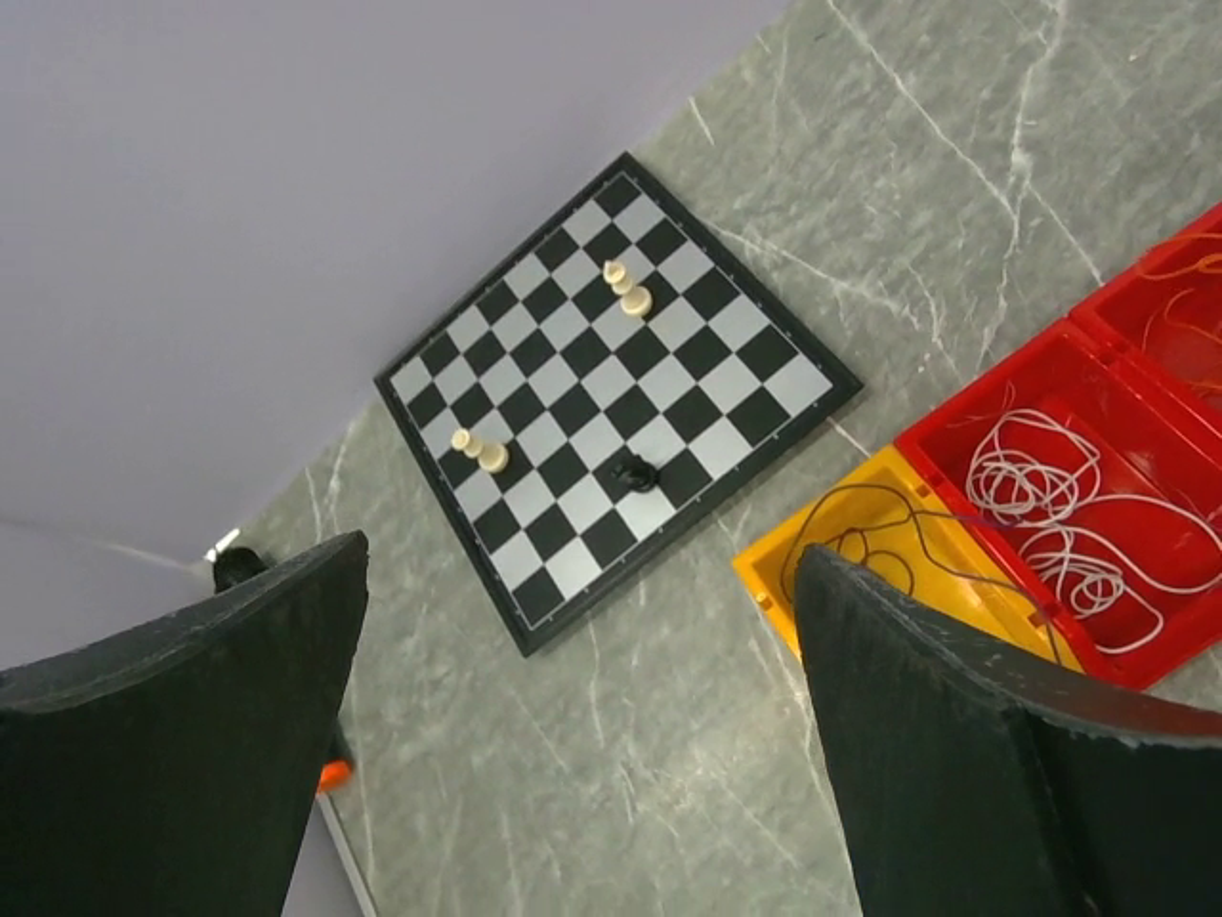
Input: Say which is nearer to the lens: the chessboard at x=715, y=383 or the red box at x=1159, y=453.
Output: For the chessboard at x=715, y=383 versus the red box at x=1159, y=453, closer to the camera is the red box.
Input: Hey, how wide's the chessboard at x=715, y=383 in centimetres?
Output: Measured across, the chessboard at x=715, y=383 comes to 31.6 centimeters.
